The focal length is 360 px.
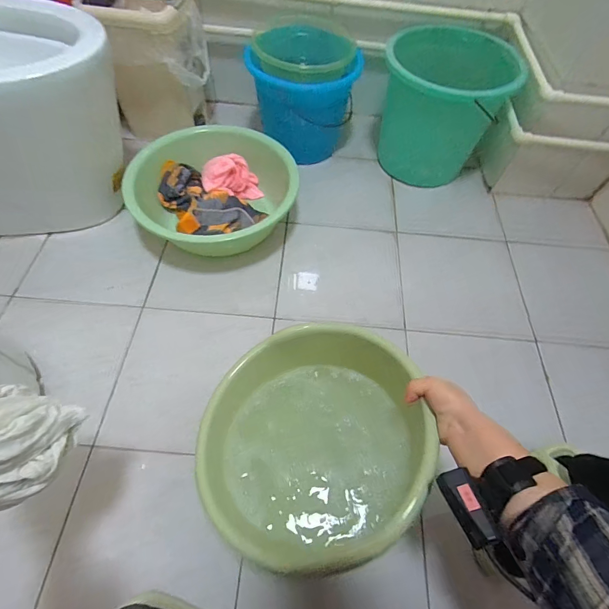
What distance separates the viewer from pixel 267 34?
111.8cm

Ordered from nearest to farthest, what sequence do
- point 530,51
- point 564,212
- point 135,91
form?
1. point 530,51
2. point 135,91
3. point 564,212

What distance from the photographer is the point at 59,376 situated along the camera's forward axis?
738 mm

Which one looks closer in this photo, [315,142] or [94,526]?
[94,526]

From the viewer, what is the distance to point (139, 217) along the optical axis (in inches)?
32.33

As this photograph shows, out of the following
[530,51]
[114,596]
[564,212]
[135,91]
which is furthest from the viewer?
[564,212]

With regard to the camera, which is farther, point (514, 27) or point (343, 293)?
point (514, 27)

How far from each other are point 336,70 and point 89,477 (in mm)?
1155

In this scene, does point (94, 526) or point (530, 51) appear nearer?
point (94, 526)

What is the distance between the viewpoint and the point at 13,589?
54.4 centimetres

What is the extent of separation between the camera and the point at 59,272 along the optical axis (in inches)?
34.90

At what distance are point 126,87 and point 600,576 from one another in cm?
143.2

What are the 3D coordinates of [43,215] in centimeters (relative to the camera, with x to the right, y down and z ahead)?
(-68.5, -23.4, 93.4)

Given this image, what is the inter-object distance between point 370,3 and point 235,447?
51.94 inches

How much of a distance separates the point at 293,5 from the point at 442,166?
689 mm

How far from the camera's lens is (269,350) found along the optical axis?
636 mm

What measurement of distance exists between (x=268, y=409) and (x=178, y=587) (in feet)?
1.01

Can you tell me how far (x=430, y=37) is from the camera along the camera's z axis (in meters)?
1.06

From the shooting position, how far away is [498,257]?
36.82 inches

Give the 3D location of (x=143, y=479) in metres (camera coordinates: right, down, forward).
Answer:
(-0.294, 0.320, 0.651)

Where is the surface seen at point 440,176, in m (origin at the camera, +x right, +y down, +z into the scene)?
(0.405, -0.384, 1.062)

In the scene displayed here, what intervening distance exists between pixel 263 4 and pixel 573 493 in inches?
55.37

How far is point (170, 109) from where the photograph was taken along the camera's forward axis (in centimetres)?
113.9
